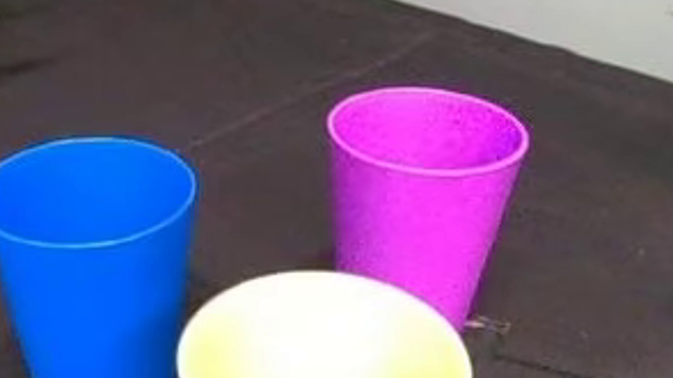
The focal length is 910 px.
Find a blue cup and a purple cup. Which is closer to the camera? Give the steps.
Blue cup: at (83, 218), depth ≈ 29.7 cm
Purple cup: at (424, 140), depth ≈ 32.9 cm
Depths: 29.7 < 32.9
Closer to the camera: blue cup
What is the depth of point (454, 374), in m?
0.196
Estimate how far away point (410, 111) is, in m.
0.324
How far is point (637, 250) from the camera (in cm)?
38.0
